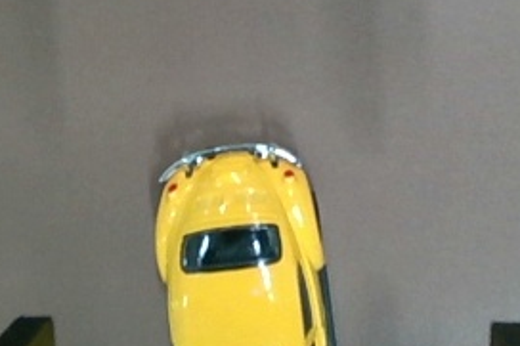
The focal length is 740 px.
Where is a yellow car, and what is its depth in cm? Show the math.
Location: (236, 237)
Edge pixels: (172, 341), (331, 319)
Apparent size = sqrt((331 - 172)^2 + (341 - 319)^2) = 161 px
Actual size: about 4.3 cm
Depth = focal length * actual size / apparent size = 740 * 4.3 / 161 = 19.8 cm
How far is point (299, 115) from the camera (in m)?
0.220
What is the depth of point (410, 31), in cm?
21.8
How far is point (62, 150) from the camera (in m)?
0.220
